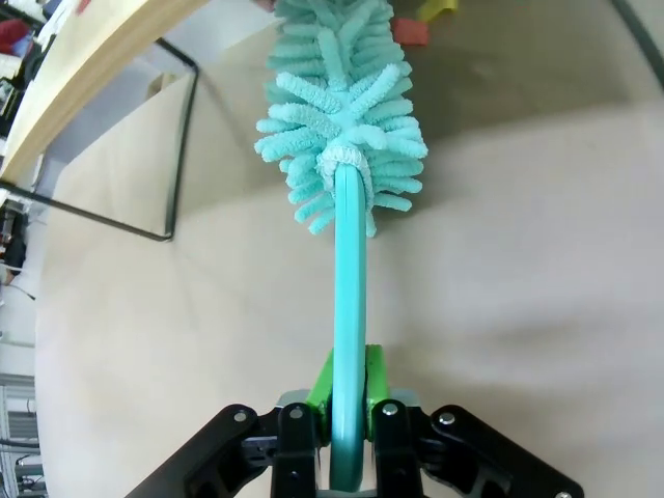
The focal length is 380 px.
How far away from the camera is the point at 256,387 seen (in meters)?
0.238

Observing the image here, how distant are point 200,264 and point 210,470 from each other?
0.721 feet

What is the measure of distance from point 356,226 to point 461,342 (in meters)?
0.095

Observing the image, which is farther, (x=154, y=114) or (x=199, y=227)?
(x=154, y=114)

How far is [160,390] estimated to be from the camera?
0.286 m

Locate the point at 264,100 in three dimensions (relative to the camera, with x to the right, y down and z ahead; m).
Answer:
(-0.056, -0.132, 0.294)

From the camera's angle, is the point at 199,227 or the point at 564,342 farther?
the point at 199,227

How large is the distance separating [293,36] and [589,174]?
165 mm

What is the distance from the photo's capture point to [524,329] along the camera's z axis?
16.7cm

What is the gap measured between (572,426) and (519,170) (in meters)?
0.137

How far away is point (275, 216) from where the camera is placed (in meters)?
0.259

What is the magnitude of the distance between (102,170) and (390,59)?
0.439 m

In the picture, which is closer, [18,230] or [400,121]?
[400,121]

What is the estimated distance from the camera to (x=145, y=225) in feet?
1.126

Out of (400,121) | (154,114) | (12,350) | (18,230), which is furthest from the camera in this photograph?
(18,230)

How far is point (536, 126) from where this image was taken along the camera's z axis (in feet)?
0.595

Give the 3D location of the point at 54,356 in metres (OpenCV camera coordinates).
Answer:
(-0.393, 0.141, 0.419)

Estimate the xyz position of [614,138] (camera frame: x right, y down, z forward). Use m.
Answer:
(0.156, -0.065, 0.156)

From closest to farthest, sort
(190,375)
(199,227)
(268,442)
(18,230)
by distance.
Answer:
(268,442), (190,375), (199,227), (18,230)

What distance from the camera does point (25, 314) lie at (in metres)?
2.340

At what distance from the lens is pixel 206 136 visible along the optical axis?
32.3cm

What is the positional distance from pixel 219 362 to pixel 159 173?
209mm

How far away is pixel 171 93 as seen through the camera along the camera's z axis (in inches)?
14.97
